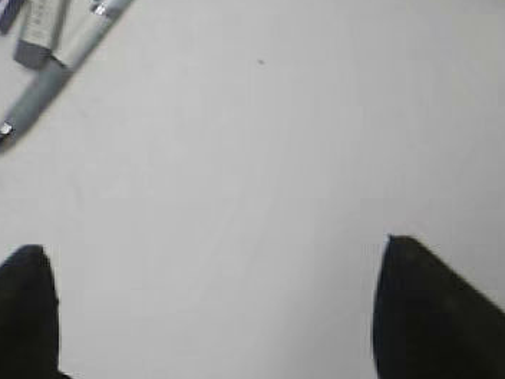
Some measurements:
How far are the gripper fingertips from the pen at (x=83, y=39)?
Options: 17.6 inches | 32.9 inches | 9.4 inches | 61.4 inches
9.4 inches
